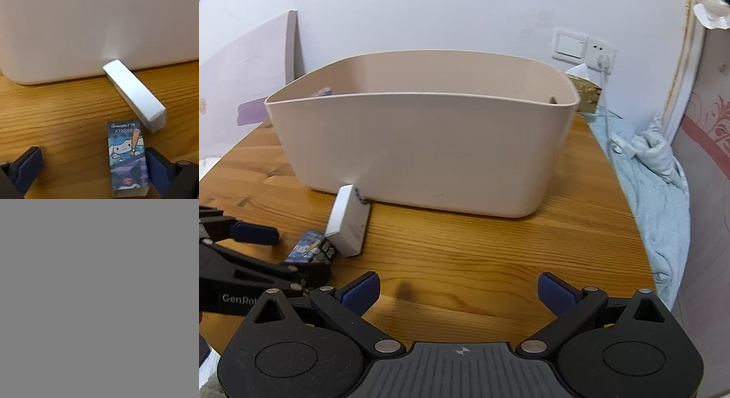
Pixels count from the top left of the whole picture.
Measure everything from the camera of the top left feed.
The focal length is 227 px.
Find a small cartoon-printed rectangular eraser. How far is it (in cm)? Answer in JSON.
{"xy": [128, 160], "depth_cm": 13.4}
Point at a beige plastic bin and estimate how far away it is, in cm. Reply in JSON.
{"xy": [111, 17], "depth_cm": 14.6}
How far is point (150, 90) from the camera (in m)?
0.204
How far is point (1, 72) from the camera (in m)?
0.197
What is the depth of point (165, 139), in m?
0.173
